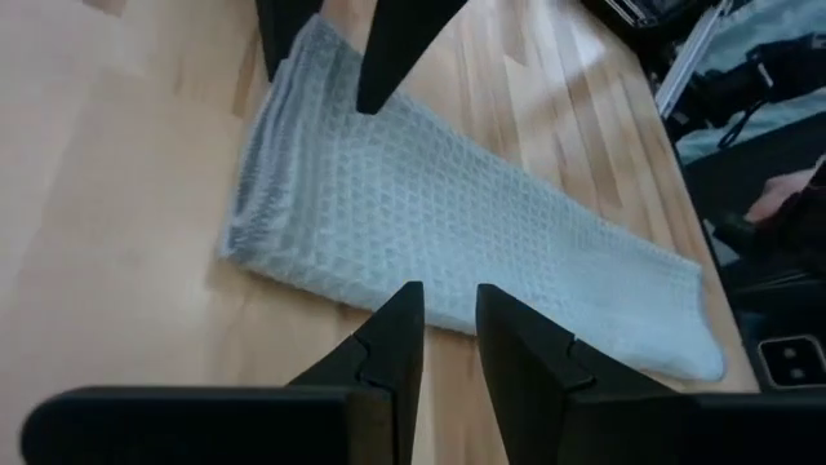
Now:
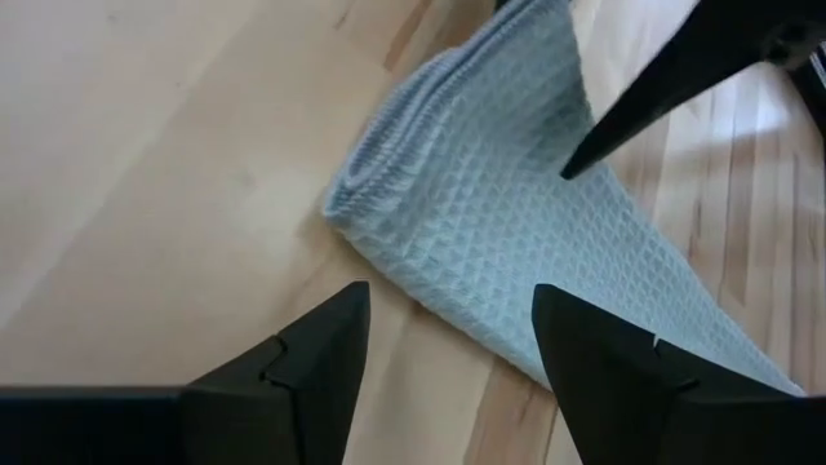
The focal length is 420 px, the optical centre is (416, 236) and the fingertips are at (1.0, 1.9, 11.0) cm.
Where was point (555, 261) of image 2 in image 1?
[449, 229]
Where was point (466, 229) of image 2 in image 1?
[360, 227]
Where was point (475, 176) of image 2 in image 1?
[347, 180]
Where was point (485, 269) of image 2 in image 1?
[389, 254]
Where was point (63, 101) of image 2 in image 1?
out of view
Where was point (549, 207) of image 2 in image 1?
[427, 184]
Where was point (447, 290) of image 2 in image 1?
[363, 282]
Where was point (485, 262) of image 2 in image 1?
[387, 249]
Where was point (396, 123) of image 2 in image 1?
[260, 155]
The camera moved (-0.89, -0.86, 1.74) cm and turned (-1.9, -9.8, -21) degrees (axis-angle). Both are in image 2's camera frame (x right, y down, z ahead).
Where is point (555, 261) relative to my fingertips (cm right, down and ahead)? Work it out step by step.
Same point in image 1: (449, 229)
Lens distortion: small
Corrected for the turn = (449, 229) rotated by (1.9, 9.8, 21) degrees = (524, 241)
Parallax in x = 524 - 555 = -31 px
Pixels from centre = 524 - 416 = 108 px
Depth = (focal length * move right - pixels from centre * move ahead) / parallax = (420 * (-0.89) - 108 * 1.74) / (-31) = (-373.8 - 187.92) / (-31) = -561.72 / (-31) = 18.1 cm
Right of the camera = (x - centre x) * depth / focal length = (555 - 416) * 18.1 / 420 = 6.0 cm
Down from the camera = (y - centre y) * depth / focal length = (261 - 236) * 18.1 / 420 = 1.1 cm
Offset = (right, down, depth) - fingertips = (6.0, 1.1, 18.1) - (1.0, 1.9, 11.0) = (5.0, -0.8, 7.1) cm
Between the fingers? no
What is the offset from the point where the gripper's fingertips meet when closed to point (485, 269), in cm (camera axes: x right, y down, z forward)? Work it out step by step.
Same point in image 1: (389, 254)
Lens distortion: small
Corrected for the turn = (389, 254) rotated by (1.9, 9.8, 21) degrees = (457, 243)
Parallax in x = 457 - 485 = -28 px
Pixels from centre = 457 - 416 = 41 px
Depth = (focal length * move right - pixels from centre * move ahead) / parallax = (420 * (-0.89) - 41 * 1.74) / (-28) = (-373.8 - 71.34) / (-28) = -445.14 / (-28) = 15.9 cm
Right of the camera = (x - centre x) * depth / focal length = (485 - 416) * 15.9 / 420 = 2.6 cm
Down from the camera = (y - centre y) * depth / focal length = (269 - 236) * 15.9 / 420 = 1.2 cm
Offset = (right, down, depth) - fingertips = (2.6, 1.2, 15.9) - (1.0, 1.9, 11.0) = (1.6, -0.7, 4.9) cm
Between the fingers? no
